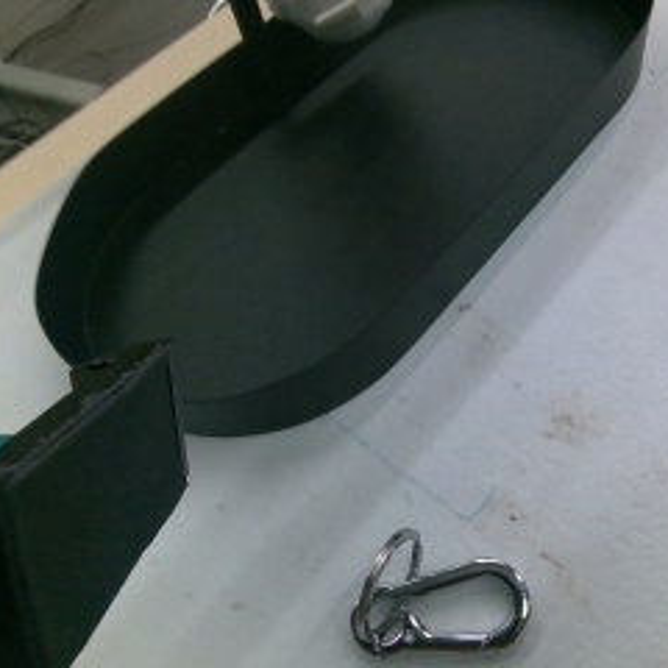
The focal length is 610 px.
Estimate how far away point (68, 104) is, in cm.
138.0
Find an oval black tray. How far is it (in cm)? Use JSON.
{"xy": [288, 215], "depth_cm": 25.2}
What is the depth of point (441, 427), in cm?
19.3
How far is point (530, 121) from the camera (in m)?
0.26
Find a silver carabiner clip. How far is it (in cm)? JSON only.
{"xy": [402, 633], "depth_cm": 16.2}
